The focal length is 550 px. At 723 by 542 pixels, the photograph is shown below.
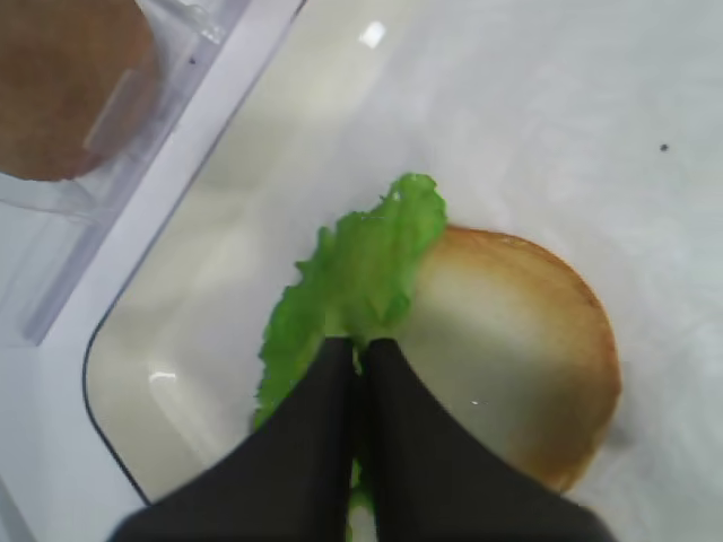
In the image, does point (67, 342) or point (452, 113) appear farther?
point (67, 342)

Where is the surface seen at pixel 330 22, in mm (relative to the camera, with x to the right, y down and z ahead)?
(-13, -85, 203)

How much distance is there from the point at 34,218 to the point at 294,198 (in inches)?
6.45

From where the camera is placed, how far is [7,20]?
0.647 ft

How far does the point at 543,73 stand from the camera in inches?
6.99

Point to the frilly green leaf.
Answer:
[362,271]

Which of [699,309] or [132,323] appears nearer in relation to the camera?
[699,309]

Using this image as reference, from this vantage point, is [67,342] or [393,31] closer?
[393,31]

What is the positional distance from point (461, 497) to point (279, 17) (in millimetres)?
217

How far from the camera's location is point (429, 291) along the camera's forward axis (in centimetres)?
17.0

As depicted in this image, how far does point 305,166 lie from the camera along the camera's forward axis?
21.5cm

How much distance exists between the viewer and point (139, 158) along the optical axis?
26.1 centimetres

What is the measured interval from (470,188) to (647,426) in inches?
3.46

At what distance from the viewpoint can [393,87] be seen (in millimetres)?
201

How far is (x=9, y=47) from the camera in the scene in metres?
0.202

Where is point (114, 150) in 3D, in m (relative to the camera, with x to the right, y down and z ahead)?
(-0.112, -0.046, 0.250)

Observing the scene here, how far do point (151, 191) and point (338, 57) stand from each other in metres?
0.110

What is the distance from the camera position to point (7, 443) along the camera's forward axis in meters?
0.284
